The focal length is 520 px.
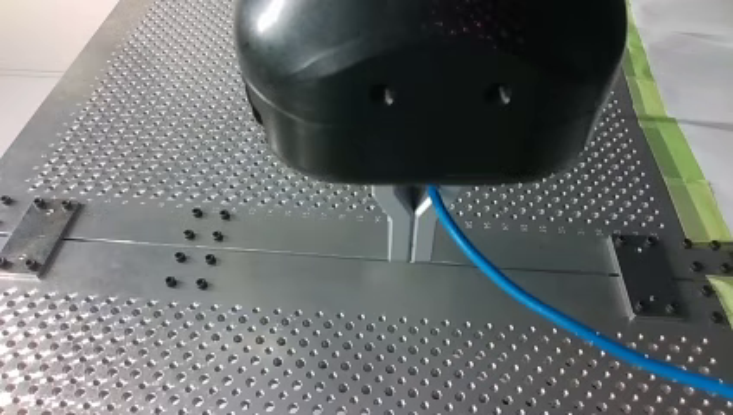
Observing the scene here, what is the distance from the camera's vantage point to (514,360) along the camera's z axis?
473 mm

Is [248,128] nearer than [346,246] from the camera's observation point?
No

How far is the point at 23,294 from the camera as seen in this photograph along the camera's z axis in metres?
0.50

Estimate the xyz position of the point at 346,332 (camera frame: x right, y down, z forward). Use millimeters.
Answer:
(-24, 101, 485)

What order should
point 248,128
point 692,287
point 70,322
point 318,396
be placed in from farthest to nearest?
point 248,128, point 692,287, point 70,322, point 318,396

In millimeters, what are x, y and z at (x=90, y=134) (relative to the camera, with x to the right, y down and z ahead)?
(-350, -112, 655)

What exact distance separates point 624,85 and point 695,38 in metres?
0.22

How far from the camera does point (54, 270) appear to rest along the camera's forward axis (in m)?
0.52

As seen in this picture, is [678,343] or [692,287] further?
[692,287]

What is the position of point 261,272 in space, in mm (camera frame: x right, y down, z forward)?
(-111, 49, 527)

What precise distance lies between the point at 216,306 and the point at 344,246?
5.54 inches

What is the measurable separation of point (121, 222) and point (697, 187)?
0.65m

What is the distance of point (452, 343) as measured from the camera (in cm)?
48.2

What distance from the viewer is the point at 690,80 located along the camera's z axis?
77.4cm

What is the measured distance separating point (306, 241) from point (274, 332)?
0.11 meters

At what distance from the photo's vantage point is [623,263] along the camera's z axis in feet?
1.77

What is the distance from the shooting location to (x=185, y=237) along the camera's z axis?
55.2 cm

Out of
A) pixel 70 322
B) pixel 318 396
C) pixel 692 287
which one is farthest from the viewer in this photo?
pixel 692 287

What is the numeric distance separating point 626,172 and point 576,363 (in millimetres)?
276

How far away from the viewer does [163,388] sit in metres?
0.45

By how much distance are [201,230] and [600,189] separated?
1.489 feet

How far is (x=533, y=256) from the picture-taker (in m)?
0.55

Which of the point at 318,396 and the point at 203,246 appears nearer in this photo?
the point at 318,396
